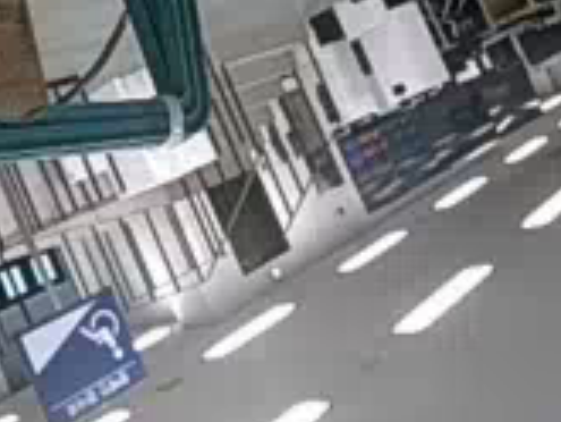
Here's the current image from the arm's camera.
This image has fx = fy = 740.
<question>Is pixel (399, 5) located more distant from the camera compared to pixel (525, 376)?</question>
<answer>Yes.</answer>
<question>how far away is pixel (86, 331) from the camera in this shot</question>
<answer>13.2 feet from the camera.</answer>
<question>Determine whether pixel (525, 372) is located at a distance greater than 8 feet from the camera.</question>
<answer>Yes.</answer>
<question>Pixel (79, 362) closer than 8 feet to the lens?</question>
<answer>No.</answer>
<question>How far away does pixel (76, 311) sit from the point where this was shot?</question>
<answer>Its depth is about 13.2 feet.</answer>
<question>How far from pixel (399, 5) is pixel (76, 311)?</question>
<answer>Around 13.1 feet.</answer>
